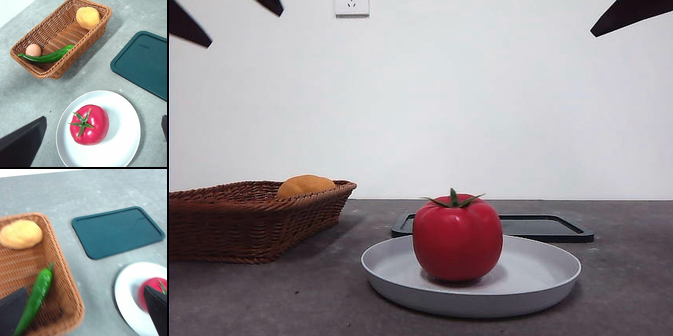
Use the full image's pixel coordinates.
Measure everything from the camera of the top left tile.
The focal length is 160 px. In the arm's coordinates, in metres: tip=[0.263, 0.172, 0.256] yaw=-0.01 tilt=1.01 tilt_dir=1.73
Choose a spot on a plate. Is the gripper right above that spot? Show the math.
Plate: pixel (124, 135)
Going straight down, the gripper lands at: (133, 165)
Gap right in the image ≈ -0.014 m
Gap up in the image ≈ 0.054 m
Image right, in the arm's axes = (cos(yaw), sin(yaw)) = (cos(-0.01), sin(-0.01)) = (1.000, -0.010)
Image up, in the arm's axes = (-sin(yaw), cos(yaw)) = (0.010, 1.000)
Move = gap right × image right + gap up × image up = -0.014 × (1.000, -0.010) + 0.054 × (0.010, 1.000) = (-0.013, 0.054) m
Target = tip + move = (0.263, 0.172) + (-0.013, 0.054) = (0.250, 0.226) m
Distance to move = √((-0.013)² + 0.054²) = 0.056 m
Lined up (within 0.02 m)? 0.056 ≥ 0.02, so no
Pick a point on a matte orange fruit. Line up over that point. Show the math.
Matte orange fruit: pixel (88, 17)
Going straight down, the gripper lands at: (133, 165)
Gap right in the image ≈ -0.085 m
Gap up in the image ≈ 0.375 m
Image right, in the arm's axes = (cos(yaw), sin(yaw)) = (cos(-0.01), sin(-0.01)) = (1.000, -0.010)
Image up, in the arm's axes = (-sin(yaw), cos(yaw)) = (0.010, 1.000)
Move = gap right × image right + gap up × image up = -0.085 × (1.000, -0.010) + 0.375 × (0.010, 1.000) = (-0.081, 0.376) m
Target = tip + move = (0.263, 0.172) + (-0.081, 0.376) = (0.182, 0.548) m
Distance to move = √((-0.081)² + 0.376²) = 0.385 m
Already lined up (within 0.02 m)? 0.385 ≥ 0.02, so no
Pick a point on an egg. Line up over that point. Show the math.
Egg: pixel (33, 49)
Going straight down, the gripper lands at: (133, 165)
Gap right in the image ≈ -0.259 m
Gap up in the image ≈ 0.305 m
Image right, in the arm's axes = (cos(yaw), sin(yaw)) = (cos(-0.01), sin(-0.01)) = (1.000, -0.010)
Image up, in the arm's axes = (-sin(yaw), cos(yaw)) = (0.010, 1.000)
Move = gap right × image right + gap up × image up = -0.259 × (1.000, -0.010) + 0.305 × (0.010, 1.000) = (-0.256, 0.308) m
Target = tip + move = (0.263, 0.172) + (-0.256, 0.308) = (0.007, 0.480) m
Distance to move = √((-0.256)² + 0.308²) = 0.400 m
Already lined up (within 0.02 m)? 0.400 ≥ 0.02, so no
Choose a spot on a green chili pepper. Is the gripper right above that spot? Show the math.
Green chili pepper: pixel (47, 57)
Going straight down, the gripper lands at: (133, 165)
Gap right in the image ≈ -0.215 m
Gap up in the image ≈ 0.278 m
Image right, in the arm's axes = (cos(yaw), sin(yaw)) = (cos(-0.01), sin(-0.01)) = (1.000, -0.010)
Image up, in the arm's axes = (-sin(yaw), cos(yaw)) = (0.010, 1.000)
Move = gap right × image right + gap up × image up = -0.215 × (1.000, -0.010) + 0.278 × (0.010, 1.000) = (-0.212, 0.280) m
Target = tip + move = (0.263, 0.172) + (-0.212, 0.280) = (0.051, 0.452) m
Distance to move = √((-0.212)² + 0.280²) = 0.351 m
Lined up (within 0.02 m)? 0.351 ≥ 0.02, so no
